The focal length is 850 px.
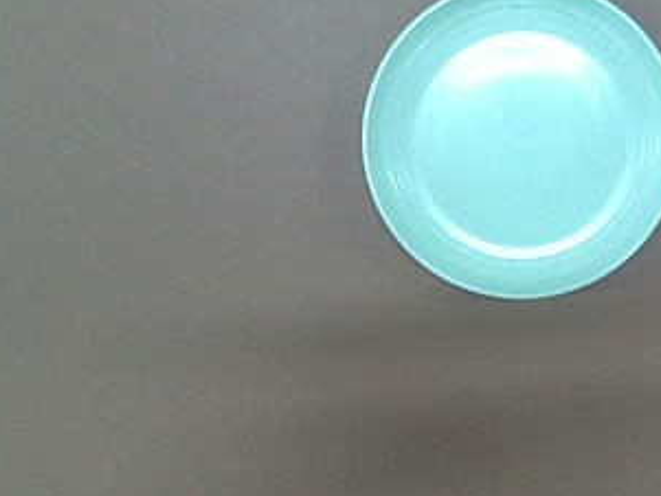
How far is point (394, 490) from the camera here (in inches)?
23.00

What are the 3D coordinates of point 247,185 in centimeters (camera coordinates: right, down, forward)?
(-5.2, -4.1, 57.1)

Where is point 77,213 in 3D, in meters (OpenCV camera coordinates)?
(-0.162, -0.022, 0.593)

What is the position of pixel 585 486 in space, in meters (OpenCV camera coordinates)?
(0.174, 0.163, 0.562)

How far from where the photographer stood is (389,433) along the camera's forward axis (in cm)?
57.9

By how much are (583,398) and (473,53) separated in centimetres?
23.9

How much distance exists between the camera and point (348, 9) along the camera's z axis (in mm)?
544

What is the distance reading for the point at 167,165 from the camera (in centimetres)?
57.8

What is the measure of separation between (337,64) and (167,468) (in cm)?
29.8

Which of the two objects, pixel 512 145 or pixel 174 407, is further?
pixel 174 407

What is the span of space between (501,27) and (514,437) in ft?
0.889

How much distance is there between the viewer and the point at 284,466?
0.595 meters

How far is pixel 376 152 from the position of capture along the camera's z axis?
0.533m

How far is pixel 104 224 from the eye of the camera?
591 mm

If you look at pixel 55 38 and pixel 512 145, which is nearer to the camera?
pixel 512 145

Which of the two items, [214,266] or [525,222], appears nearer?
[525,222]

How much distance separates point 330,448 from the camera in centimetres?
58.8

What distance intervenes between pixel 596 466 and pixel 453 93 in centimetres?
26.9

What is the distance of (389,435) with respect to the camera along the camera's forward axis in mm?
579

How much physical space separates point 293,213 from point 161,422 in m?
0.171

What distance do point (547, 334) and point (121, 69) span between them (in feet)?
1.067
